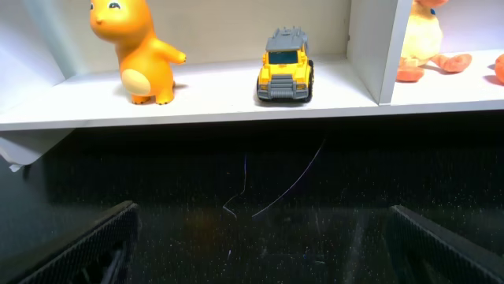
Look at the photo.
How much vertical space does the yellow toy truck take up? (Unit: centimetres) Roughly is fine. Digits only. 7
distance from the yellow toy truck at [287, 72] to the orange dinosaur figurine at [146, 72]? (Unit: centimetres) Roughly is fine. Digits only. 17
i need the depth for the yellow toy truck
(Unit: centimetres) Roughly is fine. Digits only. 29
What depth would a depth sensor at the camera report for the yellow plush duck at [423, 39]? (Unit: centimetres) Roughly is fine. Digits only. 30
